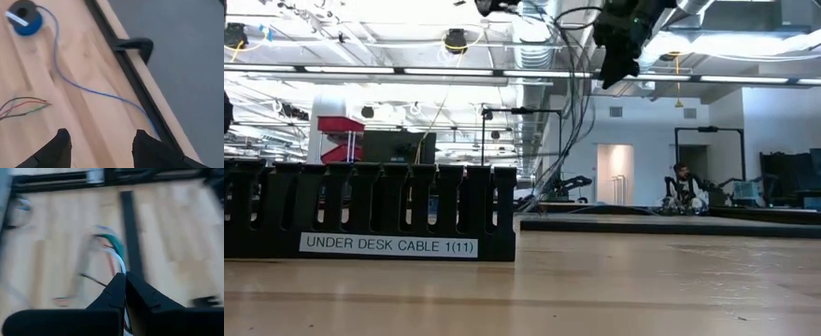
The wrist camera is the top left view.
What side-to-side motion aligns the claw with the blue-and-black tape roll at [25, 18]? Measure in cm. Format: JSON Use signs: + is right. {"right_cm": -13.3}
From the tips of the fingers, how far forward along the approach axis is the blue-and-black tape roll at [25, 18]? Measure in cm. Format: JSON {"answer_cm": 35.5}
